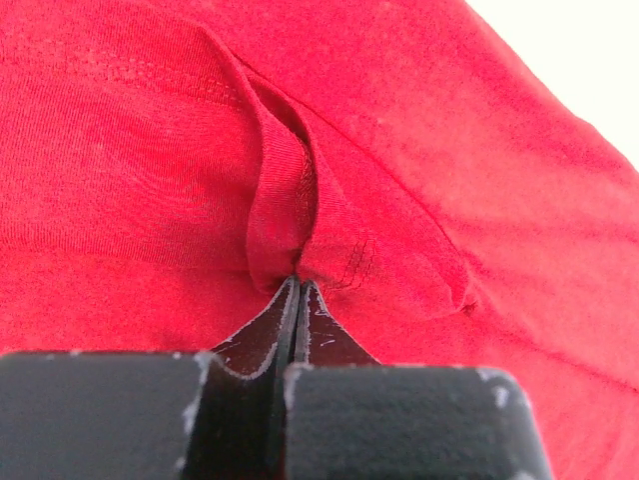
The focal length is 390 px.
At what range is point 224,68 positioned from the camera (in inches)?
5.31

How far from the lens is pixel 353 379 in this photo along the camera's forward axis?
0.107 ft

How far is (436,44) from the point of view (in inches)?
6.47

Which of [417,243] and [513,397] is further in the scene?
[417,243]

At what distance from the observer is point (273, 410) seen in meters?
0.053

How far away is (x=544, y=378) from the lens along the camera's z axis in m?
0.235

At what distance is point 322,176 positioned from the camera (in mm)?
153

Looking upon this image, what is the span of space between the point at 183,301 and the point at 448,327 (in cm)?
13.1

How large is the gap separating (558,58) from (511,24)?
0.036 metres

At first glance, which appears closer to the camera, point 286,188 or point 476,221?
point 286,188

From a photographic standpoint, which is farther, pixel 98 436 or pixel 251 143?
pixel 251 143

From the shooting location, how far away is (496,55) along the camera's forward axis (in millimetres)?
172

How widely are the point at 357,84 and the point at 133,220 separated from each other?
0.331 feet

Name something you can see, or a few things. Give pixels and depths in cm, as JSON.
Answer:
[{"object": "red shirt", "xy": [285, 200], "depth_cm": 14.9}]

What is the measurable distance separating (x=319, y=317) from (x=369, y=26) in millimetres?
119

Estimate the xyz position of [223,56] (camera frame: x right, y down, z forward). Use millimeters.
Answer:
(-32, -63, 132)

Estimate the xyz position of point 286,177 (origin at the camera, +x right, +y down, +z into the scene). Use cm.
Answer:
(-1.2, -2.4, 14.7)

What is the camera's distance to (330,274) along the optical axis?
0.506 ft
